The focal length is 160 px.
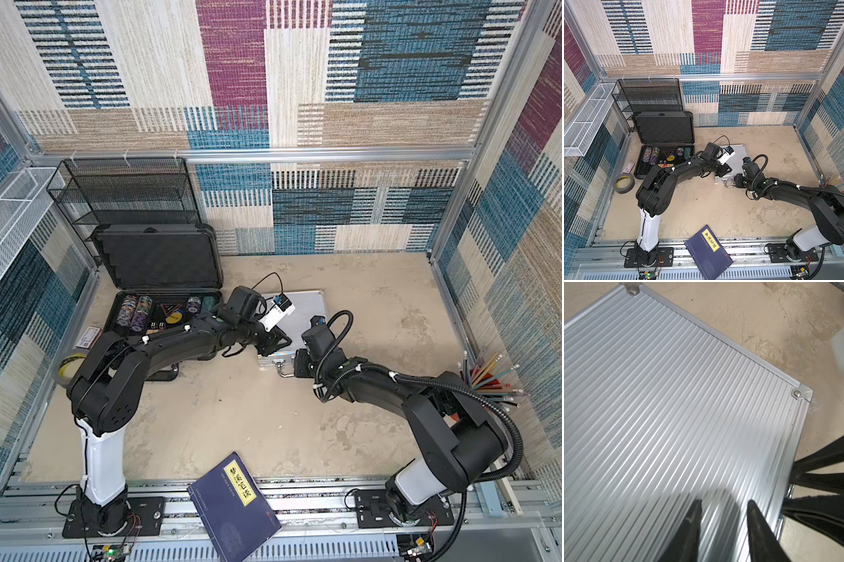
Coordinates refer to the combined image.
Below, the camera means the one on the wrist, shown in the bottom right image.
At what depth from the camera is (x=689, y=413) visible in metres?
0.120

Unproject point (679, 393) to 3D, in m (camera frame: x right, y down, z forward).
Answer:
(-0.018, -0.021, 0.125)

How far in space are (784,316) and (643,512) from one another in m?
0.314

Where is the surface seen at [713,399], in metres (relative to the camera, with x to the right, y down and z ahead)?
(0.008, -0.017, 0.126)

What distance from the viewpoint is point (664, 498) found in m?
0.100

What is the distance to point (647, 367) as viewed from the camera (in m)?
0.130

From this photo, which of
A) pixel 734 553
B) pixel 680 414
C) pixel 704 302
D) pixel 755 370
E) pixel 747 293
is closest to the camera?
pixel 734 553

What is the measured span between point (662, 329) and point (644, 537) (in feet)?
0.483

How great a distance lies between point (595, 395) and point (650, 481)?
68 millimetres

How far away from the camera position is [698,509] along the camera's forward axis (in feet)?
0.281

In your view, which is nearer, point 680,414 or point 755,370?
point 680,414

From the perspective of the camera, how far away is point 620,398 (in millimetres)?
120

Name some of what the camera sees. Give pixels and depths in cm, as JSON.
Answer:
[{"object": "ribbed silver case", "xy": [653, 403], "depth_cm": 12.0}]

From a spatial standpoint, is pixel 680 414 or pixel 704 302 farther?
pixel 704 302

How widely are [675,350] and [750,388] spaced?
7.2cm

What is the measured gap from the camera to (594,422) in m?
0.113

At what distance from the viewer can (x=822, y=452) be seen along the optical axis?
113 mm

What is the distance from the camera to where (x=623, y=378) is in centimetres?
12.5
